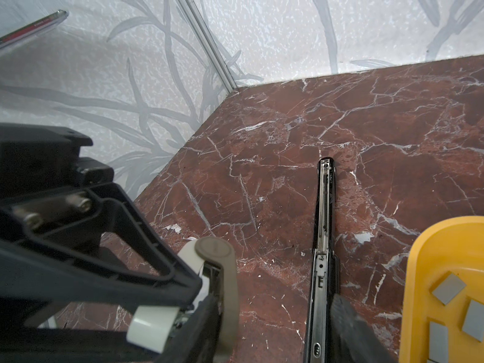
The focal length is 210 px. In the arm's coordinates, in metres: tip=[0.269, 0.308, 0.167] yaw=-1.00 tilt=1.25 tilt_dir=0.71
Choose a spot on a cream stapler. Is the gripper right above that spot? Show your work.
Cream stapler: at (213, 253)
Where the gripper would land: (337, 352)
Offset right in the image ≈ -0.040 m
Offset up in the image ≈ 0.033 m
Image right, in the arm's axes = (cos(yaw), sin(yaw)) = (cos(-1.00), sin(-1.00)) = (0.540, -0.841)
Image up, in the arm's axes = (-sin(yaw), cos(yaw)) = (0.841, 0.540)
Move = offset right × image right + offset up × image up = -0.040 × (0.540, -0.841) + 0.033 × (0.841, 0.540) = (0.006, 0.051) m
New position = tip + move = (0.269, 0.308) + (0.006, 0.051) = (0.275, 0.359) m
Length of the move = √(0.006² + 0.051²) = 0.051 m
Lined up (within 0.02 m)? 0.051 ≥ 0.02, so no
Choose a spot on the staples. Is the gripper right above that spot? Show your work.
Staples: at (449, 288)
Where the gripper would land: (337, 352)
Offset right in the image ≈ 0.112 m
Offset up in the image ≈ 0.037 m
Image right, in the arm's axes = (cos(yaw), sin(yaw)) = (cos(-1.00), sin(-1.00)) = (0.540, -0.841)
Image up, in the arm's axes = (-sin(yaw), cos(yaw)) = (0.841, 0.540)
Move = offset right × image right + offset up × image up = 0.112 × (0.540, -0.841) + 0.037 × (0.841, 0.540) = (0.092, -0.074) m
New position = tip + move = (0.269, 0.308) + (0.092, -0.074) = (0.361, 0.234) m
Length of the move = √(0.092² + (-0.074)²) = 0.118 m
Lined up (within 0.02 m)? 0.118 ≥ 0.02, so no
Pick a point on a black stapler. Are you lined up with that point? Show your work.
Black stapler: at (324, 223)
Where the gripper would land: (337, 352)
Offset right in the image ≈ 0.015 m, ignoring height (the point only appears left of the landing spot because of the viewpoint)
Offset up in the image ≈ 0.116 m
Image right, in the arm's axes = (cos(yaw), sin(yaw)) = (cos(-1.00), sin(-1.00)) = (0.540, -0.841)
Image up, in the arm's axes = (-sin(yaw), cos(yaw)) = (0.841, 0.540)
Move = offset right × image right + offset up × image up = 0.015 × (0.540, -0.841) + 0.116 × (0.841, 0.540) = (0.106, 0.050) m
New position = tip + move = (0.269, 0.308) + (0.106, 0.050) = (0.375, 0.358) m
Length of the move = √(0.106² + 0.050²) = 0.117 m
Lined up (within 0.02 m)? 0.117 ≥ 0.02, so no
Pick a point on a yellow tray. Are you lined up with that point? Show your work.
Yellow tray: at (464, 236)
Where the gripper would land: (337, 352)
Offset right in the image ≈ 0.128 m
Offset up in the image ≈ 0.061 m
Image right, in the arm's axes = (cos(yaw), sin(yaw)) = (cos(-1.00), sin(-1.00)) = (0.540, -0.841)
Image up, in the arm's axes = (-sin(yaw), cos(yaw)) = (0.841, 0.540)
Move = offset right × image right + offset up × image up = 0.128 × (0.540, -0.841) + 0.061 × (0.841, 0.540) = (0.120, -0.075) m
New position = tip + move = (0.269, 0.308) + (0.120, -0.075) = (0.389, 0.233) m
Length of the move = √(0.120² + (-0.075)²) = 0.142 m
Lined up (within 0.02 m)? 0.142 ≥ 0.02, so no
